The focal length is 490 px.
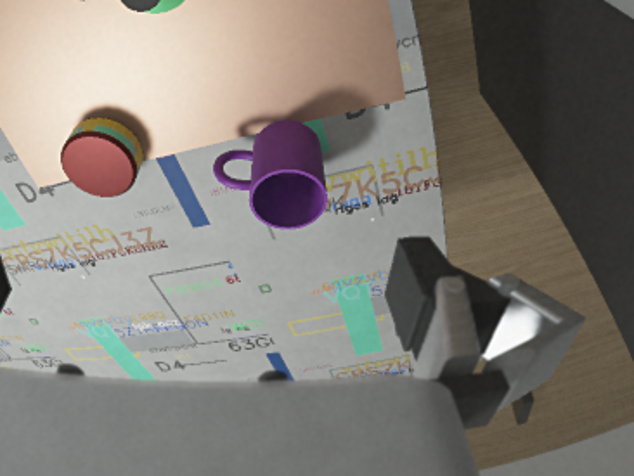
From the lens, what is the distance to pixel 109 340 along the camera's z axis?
2.429ft

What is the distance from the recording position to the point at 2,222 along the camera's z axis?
55.4 cm

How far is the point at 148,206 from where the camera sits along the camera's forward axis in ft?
1.80

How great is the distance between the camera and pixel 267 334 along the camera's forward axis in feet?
2.41

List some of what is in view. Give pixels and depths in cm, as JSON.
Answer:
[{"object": "can", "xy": [101, 158], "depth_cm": 45.4}]

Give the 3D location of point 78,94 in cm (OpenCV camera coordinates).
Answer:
(-23.8, -14.1, 43.8)

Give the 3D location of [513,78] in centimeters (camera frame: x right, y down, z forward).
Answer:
(48.1, -36.2, 107.6)

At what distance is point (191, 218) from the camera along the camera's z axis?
0.56m

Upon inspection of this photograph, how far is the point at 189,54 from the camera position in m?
0.42

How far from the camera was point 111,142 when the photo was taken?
0.44 meters

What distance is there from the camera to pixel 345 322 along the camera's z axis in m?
0.72
